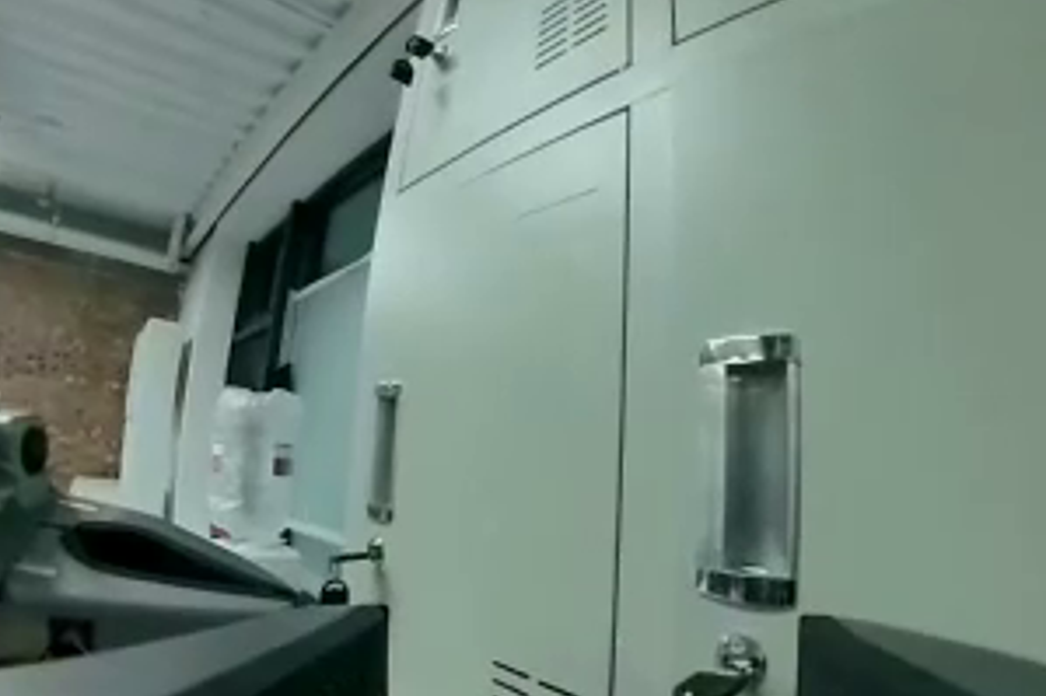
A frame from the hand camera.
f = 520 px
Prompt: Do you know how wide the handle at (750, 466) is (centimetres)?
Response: 4 centimetres.

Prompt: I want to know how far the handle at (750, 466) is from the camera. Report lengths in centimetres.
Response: 21 centimetres.

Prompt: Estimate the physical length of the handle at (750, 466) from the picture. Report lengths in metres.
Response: 0.11 metres.

